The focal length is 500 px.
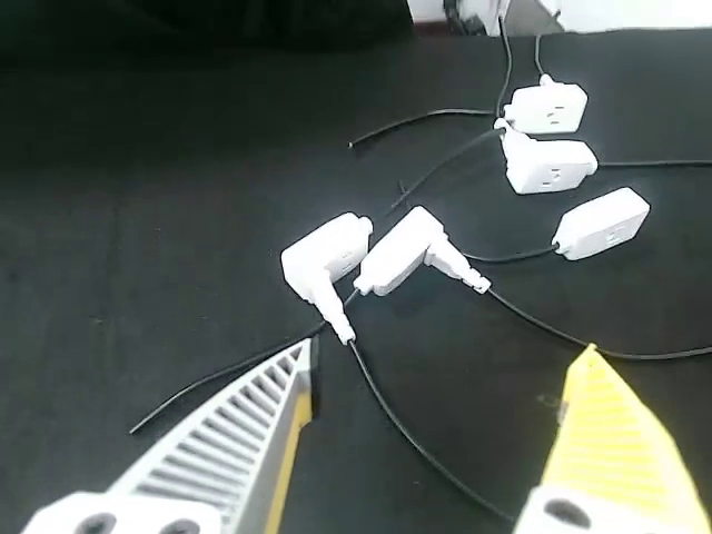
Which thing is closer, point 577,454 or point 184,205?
point 577,454

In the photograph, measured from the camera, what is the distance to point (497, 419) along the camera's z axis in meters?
0.234

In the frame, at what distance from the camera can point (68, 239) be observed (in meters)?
0.278

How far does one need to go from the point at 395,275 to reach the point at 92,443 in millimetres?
157

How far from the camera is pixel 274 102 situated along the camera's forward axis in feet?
1.120

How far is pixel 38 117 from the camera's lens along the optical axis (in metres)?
0.328

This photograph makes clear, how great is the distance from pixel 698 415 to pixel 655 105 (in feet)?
0.725

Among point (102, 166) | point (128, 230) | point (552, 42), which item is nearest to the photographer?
point (128, 230)

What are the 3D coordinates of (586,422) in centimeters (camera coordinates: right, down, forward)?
(4.7, 3.1, 9.9)

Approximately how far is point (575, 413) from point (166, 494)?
0.079 meters

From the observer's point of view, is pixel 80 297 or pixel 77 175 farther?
pixel 77 175

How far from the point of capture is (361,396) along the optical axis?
23.7 centimetres

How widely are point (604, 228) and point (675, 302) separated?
0.054 meters

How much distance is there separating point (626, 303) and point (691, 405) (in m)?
0.056

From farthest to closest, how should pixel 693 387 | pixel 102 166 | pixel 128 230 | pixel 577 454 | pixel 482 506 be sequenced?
pixel 102 166, pixel 128 230, pixel 693 387, pixel 482 506, pixel 577 454

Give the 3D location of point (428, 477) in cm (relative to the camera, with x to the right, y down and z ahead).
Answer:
(3.7, 9.4, 22.0)

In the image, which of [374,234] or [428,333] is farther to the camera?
[374,234]

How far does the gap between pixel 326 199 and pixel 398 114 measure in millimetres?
88

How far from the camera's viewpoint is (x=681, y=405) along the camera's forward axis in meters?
0.240

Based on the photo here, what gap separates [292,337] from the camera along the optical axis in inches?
9.87

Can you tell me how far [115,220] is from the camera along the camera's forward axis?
28.5 centimetres

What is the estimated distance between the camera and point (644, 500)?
78 millimetres

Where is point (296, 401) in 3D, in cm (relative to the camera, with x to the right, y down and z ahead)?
(-1.0, 3.1, 11.1)
